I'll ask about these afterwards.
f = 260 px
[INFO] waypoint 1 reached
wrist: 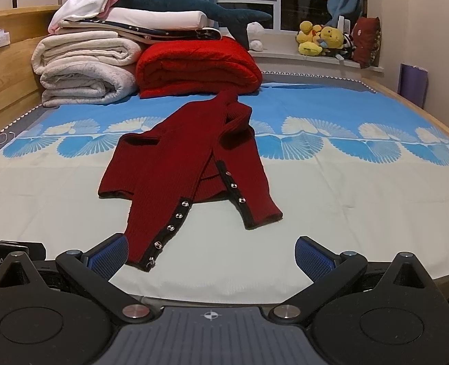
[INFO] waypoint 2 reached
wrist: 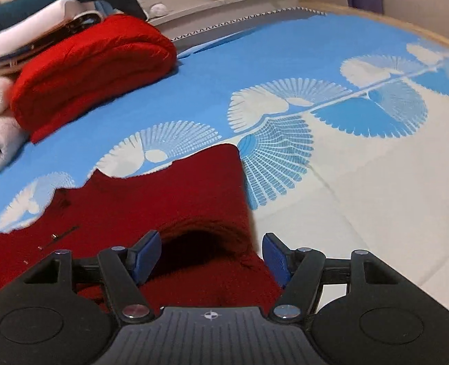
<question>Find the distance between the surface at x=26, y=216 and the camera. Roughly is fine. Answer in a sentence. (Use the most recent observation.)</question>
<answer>The surface at x=26, y=216 sits 41 cm from the camera.</answer>
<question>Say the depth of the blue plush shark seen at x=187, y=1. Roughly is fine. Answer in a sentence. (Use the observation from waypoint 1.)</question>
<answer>The range from the camera to the blue plush shark seen at x=187, y=1 is 102 cm.</answer>
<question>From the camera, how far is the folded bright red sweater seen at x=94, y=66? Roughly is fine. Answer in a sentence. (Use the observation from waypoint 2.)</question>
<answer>From where the picture was taken, the folded bright red sweater seen at x=94, y=66 is about 60 cm away.</answer>
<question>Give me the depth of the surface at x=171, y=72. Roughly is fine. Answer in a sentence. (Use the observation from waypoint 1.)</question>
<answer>The estimated depth of the surface at x=171, y=72 from the camera is 102 cm.</answer>
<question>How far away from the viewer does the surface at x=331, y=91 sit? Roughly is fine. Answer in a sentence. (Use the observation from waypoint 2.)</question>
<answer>The camera sees the surface at x=331, y=91 at a depth of 45 cm.</answer>
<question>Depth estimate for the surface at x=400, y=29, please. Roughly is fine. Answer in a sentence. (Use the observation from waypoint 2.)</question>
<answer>The camera sees the surface at x=400, y=29 at a depth of 63 cm.</answer>
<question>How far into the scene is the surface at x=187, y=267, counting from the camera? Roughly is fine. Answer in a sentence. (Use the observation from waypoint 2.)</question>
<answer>The surface at x=187, y=267 has a depth from the camera of 25 cm.</answer>
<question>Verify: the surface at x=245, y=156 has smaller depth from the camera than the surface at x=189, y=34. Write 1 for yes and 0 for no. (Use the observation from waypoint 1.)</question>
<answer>1</answer>
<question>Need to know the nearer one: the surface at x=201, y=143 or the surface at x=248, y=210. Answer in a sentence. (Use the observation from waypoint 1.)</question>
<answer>From the camera's viewpoint, the closer of the surface at x=201, y=143 and the surface at x=248, y=210 is the surface at x=248, y=210.</answer>
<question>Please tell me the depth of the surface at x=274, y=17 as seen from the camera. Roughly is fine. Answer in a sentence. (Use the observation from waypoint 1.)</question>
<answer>From where the picture was taken, the surface at x=274, y=17 is about 196 cm away.</answer>
